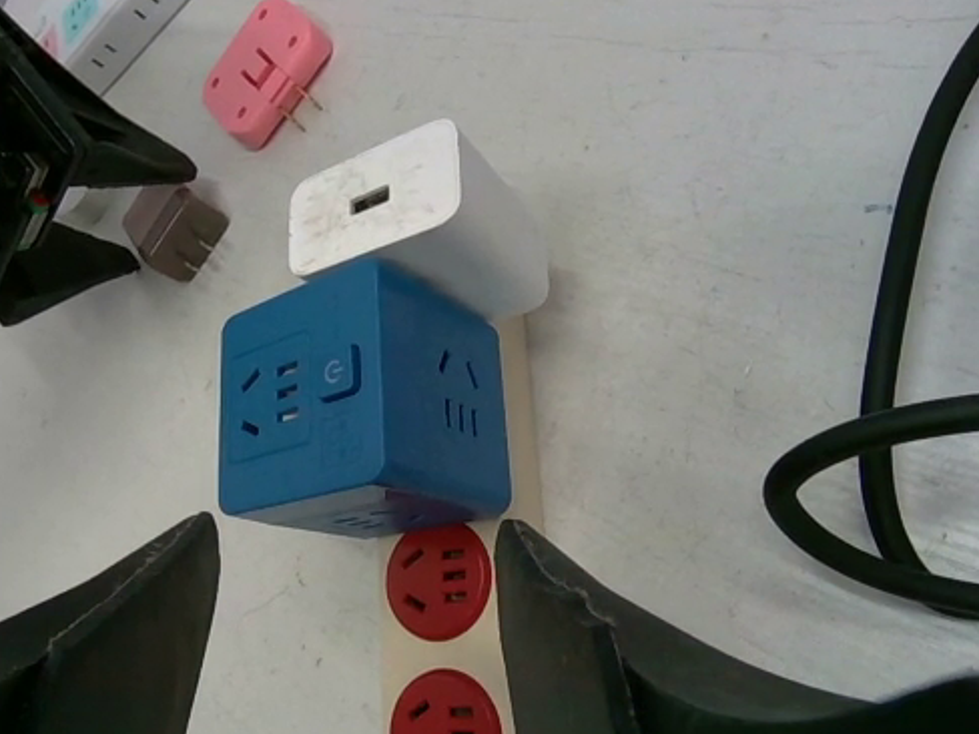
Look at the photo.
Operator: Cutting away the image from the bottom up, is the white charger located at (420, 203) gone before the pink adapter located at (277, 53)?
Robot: yes
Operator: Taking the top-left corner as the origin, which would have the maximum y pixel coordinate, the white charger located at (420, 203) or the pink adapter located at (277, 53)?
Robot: the white charger
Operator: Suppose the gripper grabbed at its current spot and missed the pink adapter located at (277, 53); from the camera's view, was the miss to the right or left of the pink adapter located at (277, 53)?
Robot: right
